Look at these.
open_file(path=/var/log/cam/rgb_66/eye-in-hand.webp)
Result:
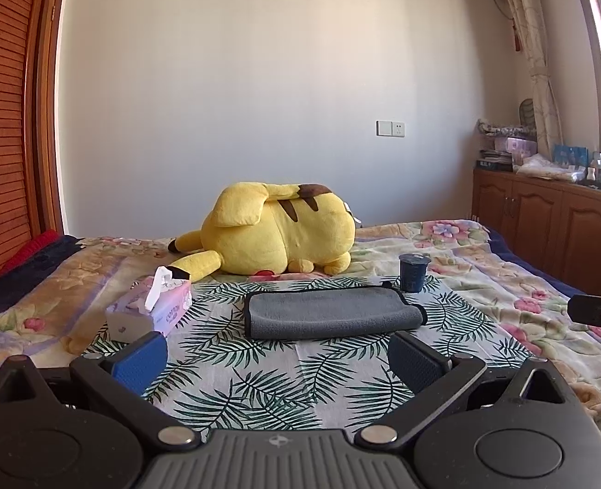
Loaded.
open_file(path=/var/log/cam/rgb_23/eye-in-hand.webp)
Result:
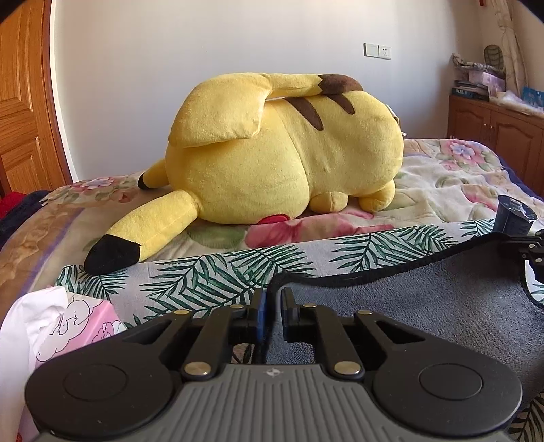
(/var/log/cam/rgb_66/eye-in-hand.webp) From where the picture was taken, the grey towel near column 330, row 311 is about 563 mm away.
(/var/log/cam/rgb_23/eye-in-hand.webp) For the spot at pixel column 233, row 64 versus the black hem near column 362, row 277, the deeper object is the spot at pixel column 233, row 64.
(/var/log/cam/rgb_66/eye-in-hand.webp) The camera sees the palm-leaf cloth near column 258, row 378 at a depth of 401 mm.
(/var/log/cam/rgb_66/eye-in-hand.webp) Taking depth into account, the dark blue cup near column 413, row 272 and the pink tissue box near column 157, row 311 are 480 mm apart.
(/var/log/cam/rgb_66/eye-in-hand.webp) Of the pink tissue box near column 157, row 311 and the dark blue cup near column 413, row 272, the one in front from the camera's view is the pink tissue box.
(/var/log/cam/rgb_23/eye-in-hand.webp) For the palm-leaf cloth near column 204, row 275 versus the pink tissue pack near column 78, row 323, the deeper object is the palm-leaf cloth.
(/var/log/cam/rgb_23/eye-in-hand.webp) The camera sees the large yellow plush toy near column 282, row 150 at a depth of 324 mm.
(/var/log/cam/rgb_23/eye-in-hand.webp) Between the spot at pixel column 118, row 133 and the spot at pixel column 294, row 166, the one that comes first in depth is the spot at pixel column 294, row 166.
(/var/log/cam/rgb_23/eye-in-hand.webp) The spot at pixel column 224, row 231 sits 337 mm from the camera.
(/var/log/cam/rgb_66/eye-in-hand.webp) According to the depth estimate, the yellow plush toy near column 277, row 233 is 815 mm from the camera.
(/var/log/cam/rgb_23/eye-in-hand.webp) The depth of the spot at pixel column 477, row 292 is 176 mm.
